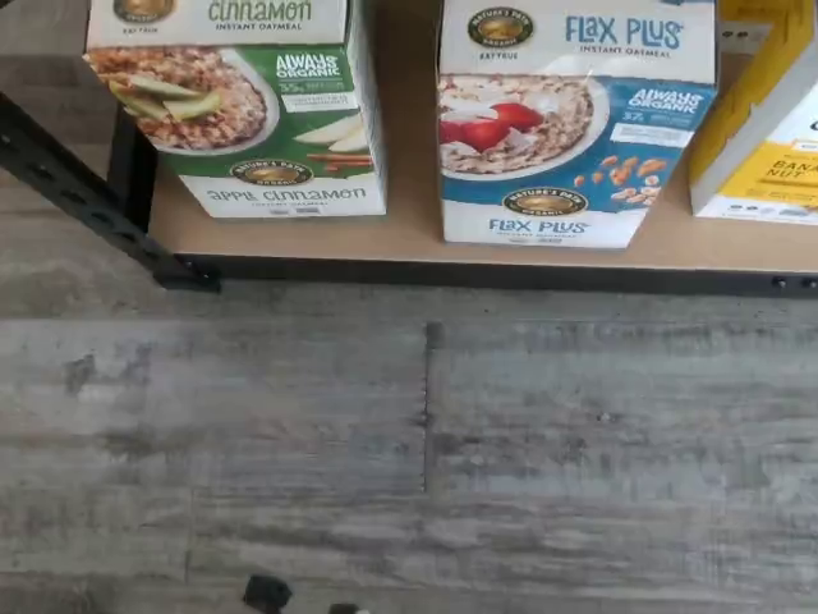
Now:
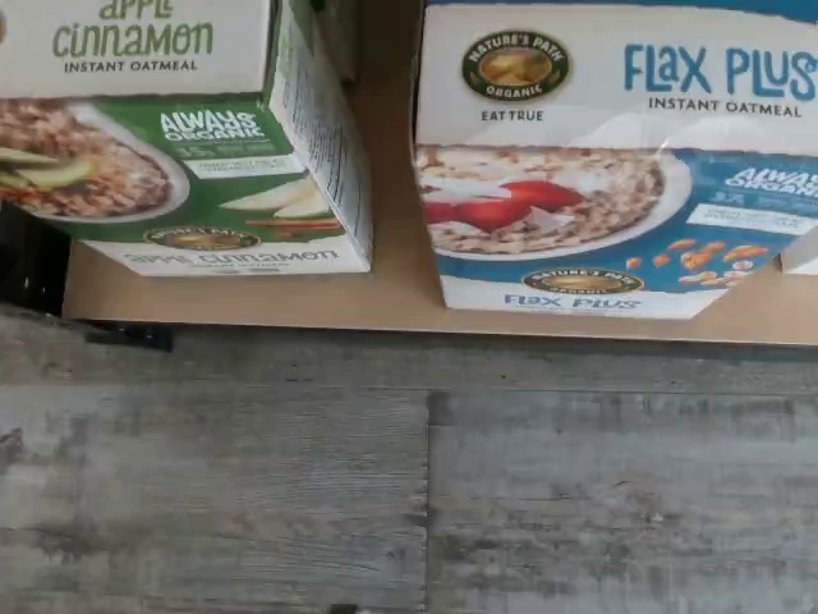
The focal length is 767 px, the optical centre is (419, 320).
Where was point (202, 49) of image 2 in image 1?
[304, 17]
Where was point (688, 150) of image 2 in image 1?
[604, 77]
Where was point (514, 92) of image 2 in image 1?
[500, 42]
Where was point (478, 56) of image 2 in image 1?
[478, 22]
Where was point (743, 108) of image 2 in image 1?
[636, 52]
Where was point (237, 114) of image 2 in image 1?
[326, 57]
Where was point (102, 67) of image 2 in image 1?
[241, 27]
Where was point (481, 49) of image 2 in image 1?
[479, 17]
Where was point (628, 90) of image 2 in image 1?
[568, 41]
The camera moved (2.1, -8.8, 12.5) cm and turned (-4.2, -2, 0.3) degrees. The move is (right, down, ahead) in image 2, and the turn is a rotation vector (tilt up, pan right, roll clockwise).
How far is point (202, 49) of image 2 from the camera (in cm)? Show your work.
Match in image 1: (304, 17)
Lens distortion: small
With the camera's turn undone = (304, 17) rotated by (4.2, 2, -0.3) degrees = (326, -48)
Parallax in x = 326 - 202 = 124 px
Pixels from centre = 326 - 419 = -93 px
Depth = (focal length · move right - pixels from centre · move ahead) / parallax = (767 · 2.1 - (-93) · 12.5) / 124 = (1610.7 - (-1162.5)) / 124 = 2773.2 / 124 = 22.4 cm
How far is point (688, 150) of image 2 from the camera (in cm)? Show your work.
Match in image 1: (604, 77)
Lens distortion: small
With the camera's turn undone = (604, 77) rotated by (4.2, 2, -0.3) degrees = (636, 10)
Parallax in y = 10 - 150 = -140 px
Pixels from centre = 10 - 320 = -310 px
Depth = (focal length · move down - pixels from centre · move ahead) / parallax = (767 · (-8.8) - (-310) · 12.5) / (-140) = (-6749.6 - (-3875)) / (-140) = -2874.6 / (-140) = 20.5 cm
